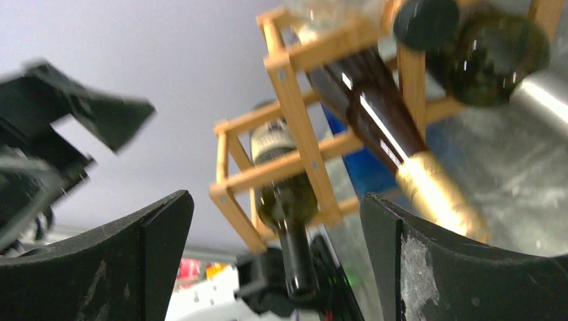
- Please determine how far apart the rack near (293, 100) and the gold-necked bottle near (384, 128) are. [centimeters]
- It comes to 7.6 centimeters.
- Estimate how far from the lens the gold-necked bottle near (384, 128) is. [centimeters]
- The depth is 22.3 centimeters.
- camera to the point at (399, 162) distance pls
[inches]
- 8.2 inches, roughly.
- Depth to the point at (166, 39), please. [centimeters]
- Estimated at 51.9 centimeters.
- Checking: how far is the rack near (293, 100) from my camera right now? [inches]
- About 9.9 inches.
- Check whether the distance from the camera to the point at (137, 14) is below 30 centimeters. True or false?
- False.
